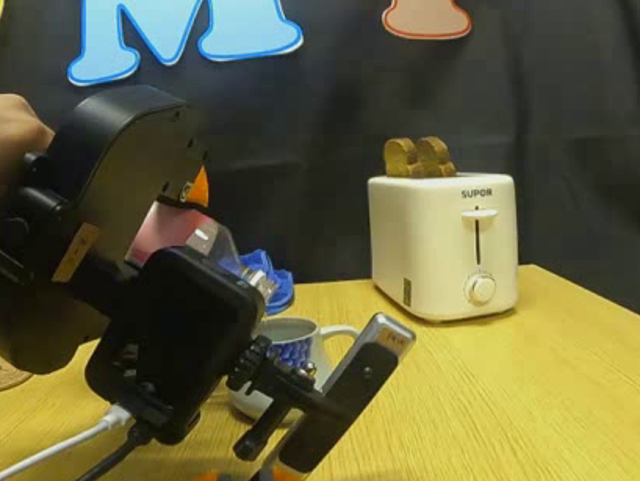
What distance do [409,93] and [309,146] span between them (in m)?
0.182

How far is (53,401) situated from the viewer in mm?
363

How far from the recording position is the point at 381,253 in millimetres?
651

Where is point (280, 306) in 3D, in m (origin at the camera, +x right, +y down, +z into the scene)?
(-0.048, 0.093, 0.621)

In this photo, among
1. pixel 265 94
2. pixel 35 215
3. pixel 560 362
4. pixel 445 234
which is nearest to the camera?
pixel 35 215

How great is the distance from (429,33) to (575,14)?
282 mm

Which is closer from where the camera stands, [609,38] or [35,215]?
[35,215]

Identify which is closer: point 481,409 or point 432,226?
point 481,409

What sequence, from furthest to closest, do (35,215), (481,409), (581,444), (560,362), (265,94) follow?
1. (265,94)
2. (560,362)
3. (481,409)
4. (581,444)
5. (35,215)

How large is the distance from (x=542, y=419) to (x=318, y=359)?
0.561 feet

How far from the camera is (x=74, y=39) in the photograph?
0.634 m

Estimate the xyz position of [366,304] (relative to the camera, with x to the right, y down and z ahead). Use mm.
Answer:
(60, 91, 626)

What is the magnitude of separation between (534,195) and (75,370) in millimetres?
705

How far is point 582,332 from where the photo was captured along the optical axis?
0.454 meters

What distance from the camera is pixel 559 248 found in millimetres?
755

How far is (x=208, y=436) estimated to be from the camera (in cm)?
31.7

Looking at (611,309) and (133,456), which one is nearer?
(133,456)

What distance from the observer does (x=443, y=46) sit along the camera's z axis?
720 mm

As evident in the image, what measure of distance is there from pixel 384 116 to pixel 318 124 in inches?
3.95

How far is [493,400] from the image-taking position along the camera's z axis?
1.130 ft

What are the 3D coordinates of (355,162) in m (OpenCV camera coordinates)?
(0.055, -0.130, 0.726)

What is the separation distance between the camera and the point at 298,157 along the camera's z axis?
2.341 ft

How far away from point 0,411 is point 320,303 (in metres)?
0.412
